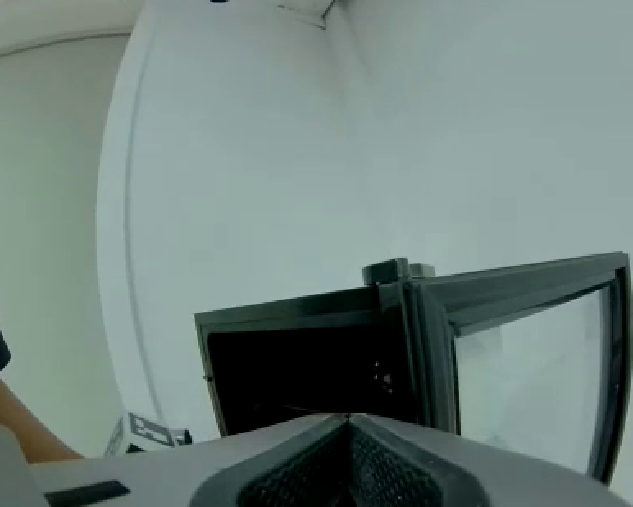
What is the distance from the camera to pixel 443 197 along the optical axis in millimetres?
826

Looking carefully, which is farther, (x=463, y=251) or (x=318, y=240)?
(x=318, y=240)

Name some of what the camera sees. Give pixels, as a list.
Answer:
- fridge [299,366]

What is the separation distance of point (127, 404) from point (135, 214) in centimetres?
58.3

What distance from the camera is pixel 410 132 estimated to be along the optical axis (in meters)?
0.934

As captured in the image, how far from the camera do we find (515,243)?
622 mm

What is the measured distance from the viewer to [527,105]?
57.2 cm

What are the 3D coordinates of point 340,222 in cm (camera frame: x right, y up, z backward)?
(9.9, 13.3, -105.0)

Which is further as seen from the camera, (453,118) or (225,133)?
(225,133)

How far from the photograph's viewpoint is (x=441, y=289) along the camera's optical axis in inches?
4.63

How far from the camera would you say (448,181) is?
31.93 inches

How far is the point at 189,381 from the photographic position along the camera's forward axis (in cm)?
66.8

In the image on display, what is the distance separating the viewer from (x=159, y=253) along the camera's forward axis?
2.419ft

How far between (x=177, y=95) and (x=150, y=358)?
96.5 centimetres

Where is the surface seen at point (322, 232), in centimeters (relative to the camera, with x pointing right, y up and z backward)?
(2.2, 8.6, -100.0)

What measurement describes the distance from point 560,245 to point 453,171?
43.0 centimetres

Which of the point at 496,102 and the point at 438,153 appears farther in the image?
the point at 438,153

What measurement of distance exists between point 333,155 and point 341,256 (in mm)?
482
